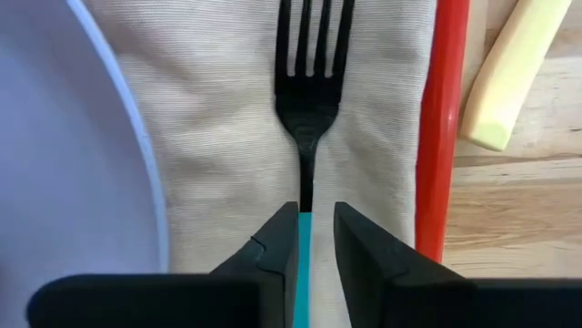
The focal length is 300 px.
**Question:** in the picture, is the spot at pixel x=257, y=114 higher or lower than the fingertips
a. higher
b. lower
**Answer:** a

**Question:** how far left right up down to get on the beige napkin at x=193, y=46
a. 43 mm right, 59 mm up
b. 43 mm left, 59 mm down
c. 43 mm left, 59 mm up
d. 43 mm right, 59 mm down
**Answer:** c

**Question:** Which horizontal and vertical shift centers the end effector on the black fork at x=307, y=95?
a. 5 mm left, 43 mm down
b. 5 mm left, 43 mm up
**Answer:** b

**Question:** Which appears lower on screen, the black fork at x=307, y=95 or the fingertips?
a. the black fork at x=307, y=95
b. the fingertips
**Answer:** b

